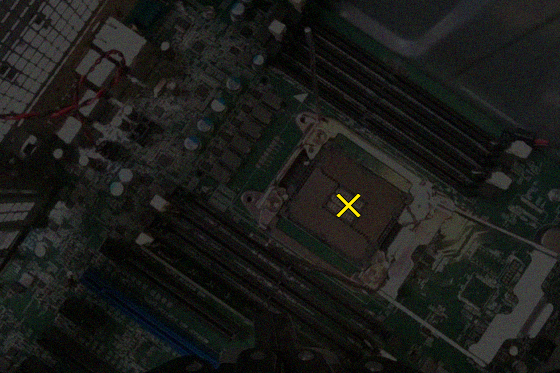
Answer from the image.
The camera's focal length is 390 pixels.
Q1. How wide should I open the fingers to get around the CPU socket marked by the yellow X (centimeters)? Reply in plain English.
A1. Probably around 9 centimeters.

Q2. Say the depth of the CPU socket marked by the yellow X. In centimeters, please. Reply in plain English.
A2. Maybe 23 centimeters.

